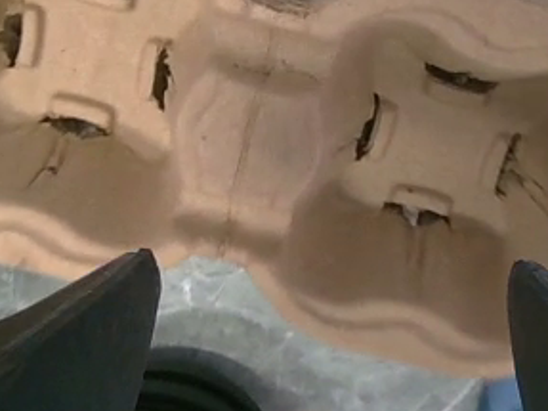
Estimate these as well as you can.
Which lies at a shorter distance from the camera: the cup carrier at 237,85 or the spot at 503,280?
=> The cup carrier at 237,85
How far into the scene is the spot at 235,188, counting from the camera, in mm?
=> ~197 mm
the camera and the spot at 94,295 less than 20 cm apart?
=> Yes
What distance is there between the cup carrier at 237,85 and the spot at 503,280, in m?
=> ~0.100 m
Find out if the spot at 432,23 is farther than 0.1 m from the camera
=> Yes
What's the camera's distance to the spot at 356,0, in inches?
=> ~6.9 in
